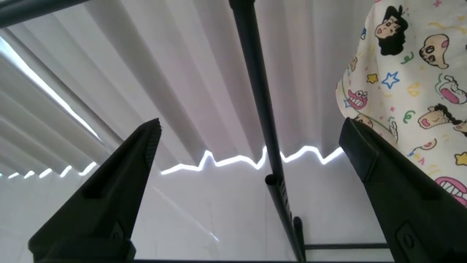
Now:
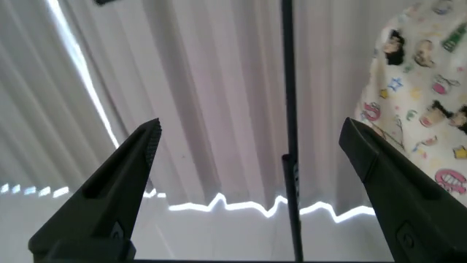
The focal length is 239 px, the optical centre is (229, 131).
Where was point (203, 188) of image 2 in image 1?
[189, 153]
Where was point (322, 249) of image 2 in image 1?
[311, 194]
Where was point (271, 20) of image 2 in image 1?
out of view
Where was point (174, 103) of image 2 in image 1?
[134, 78]
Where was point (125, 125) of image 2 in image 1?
[86, 105]
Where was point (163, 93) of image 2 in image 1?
[118, 69]
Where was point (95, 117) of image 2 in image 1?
[49, 101]
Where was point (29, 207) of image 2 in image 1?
[18, 192]
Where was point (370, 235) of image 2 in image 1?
[354, 175]
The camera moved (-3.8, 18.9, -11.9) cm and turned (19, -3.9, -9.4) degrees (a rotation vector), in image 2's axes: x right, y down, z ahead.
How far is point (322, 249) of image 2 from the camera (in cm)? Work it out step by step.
In image 1: (311, 194)
Lens distortion: small
Without the rotation = (311, 194) rotated by (-19, 3.9, 9.4) degrees = (325, 312)
Disparity in y = 312 − 249 = 63 px
Pixels from centre = 312 − 131 = 181 px
Depth = (focal length × move down − pixels from centre × move ahead) ÷ disparity = (239 × 18.9 − 181 × (-11.9)) ÷ 63 = (4517.1 − (-2153.9)) ÷ 63 = 6671 ÷ 63 = 105.9 cm
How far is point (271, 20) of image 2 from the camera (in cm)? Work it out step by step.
In image 1: out of view, so can't triangulate
Depth ≈ 85.0 cm
